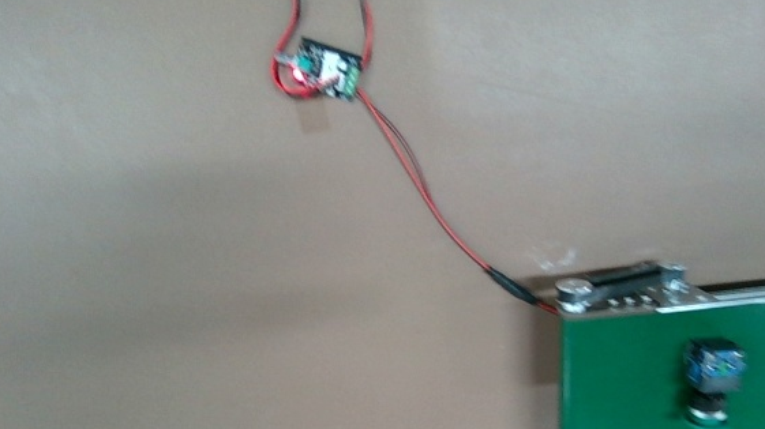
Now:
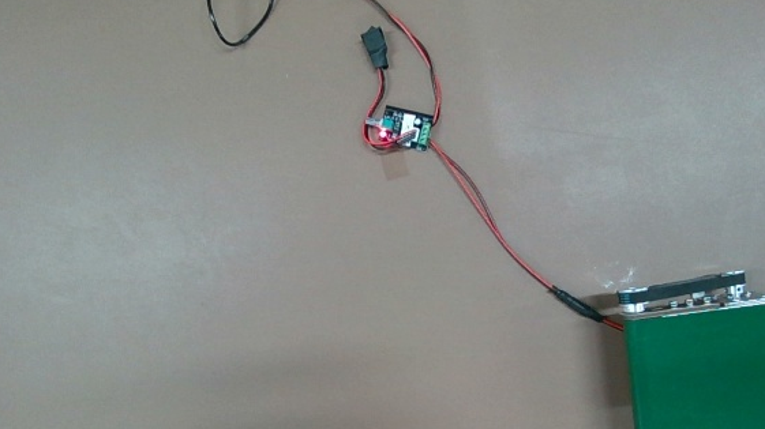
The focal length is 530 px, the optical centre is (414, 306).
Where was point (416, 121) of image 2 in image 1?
[341, 65]
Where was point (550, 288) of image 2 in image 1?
[485, 268]
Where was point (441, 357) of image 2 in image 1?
[364, 337]
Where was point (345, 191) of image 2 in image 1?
[251, 144]
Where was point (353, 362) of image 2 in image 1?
[266, 342]
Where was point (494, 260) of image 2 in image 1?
[426, 235]
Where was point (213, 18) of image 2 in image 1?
out of view
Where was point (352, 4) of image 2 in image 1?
out of view
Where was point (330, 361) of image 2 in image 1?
[239, 340]
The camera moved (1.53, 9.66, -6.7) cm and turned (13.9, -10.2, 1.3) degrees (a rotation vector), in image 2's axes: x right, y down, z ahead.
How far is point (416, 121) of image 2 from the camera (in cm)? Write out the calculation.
Match in image 1: (341, 65)
Lens distortion: small
Without the rotation = (341, 65) rotated by (-13.9, 10.2, -1.3) degrees = (435, 209)
Parallax in y = 209 - 121 = 88 px
Pixels from centre = 209 - 306 = -97 px
Depth = (focal length * move down - pixels from centre * move ahead) / parallax = (530 * 9.66 - (-97) * (-6.7)) / 88 = (5119.8 - 649.9) / 88 = 4469.9 / 88 = 50.8 cm
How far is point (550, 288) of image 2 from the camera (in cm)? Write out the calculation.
Match in image 1: (485, 268)
Lens distortion: small
Without the rotation = (485, 268) rotated by (-13.9, 10.2, -1.3) degrees = (587, 396)
Parallax in y = 396 - 288 = 108 px
Pixels from centre = 396 - 306 = 90 px
Depth = (focal length * move down - pixels from centre * move ahead) / parallax = (530 * 9.66 - 90 * (-6.7)) / 108 = (5119.8 - (-603)) / 108 = 5722.8 / 108 = 53.0 cm
